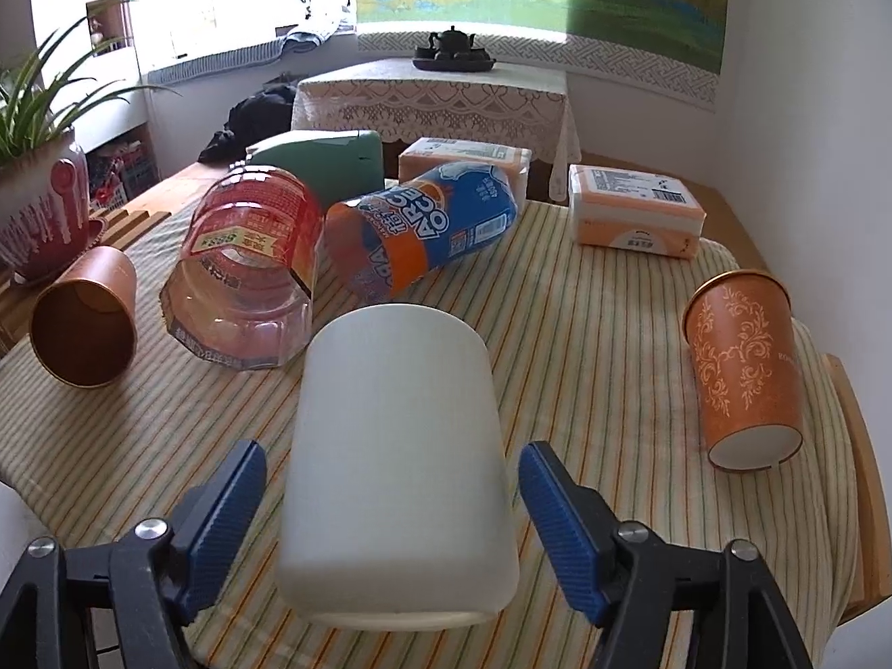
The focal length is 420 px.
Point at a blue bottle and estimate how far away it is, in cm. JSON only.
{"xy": [430, 225], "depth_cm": 23.6}
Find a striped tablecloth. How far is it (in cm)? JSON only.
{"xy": [592, 340], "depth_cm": 23.1}
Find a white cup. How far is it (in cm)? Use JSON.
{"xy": [400, 462], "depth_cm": 9.6}
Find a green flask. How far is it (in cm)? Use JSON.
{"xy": [322, 164], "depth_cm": 28.6}
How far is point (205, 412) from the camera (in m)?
0.20
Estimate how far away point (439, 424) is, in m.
0.11
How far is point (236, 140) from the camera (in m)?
1.38
